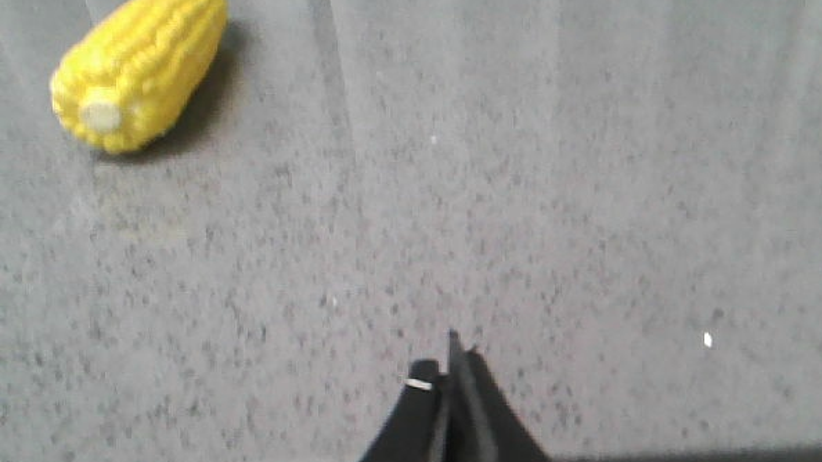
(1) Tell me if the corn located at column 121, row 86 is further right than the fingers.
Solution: No
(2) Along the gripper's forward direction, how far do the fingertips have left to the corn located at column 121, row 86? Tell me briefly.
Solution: Approx. 0.182 m.
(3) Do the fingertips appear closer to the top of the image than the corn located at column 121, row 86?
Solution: No.
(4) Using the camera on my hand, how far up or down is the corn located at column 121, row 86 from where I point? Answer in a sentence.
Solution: Nudge it 0.025 m up.
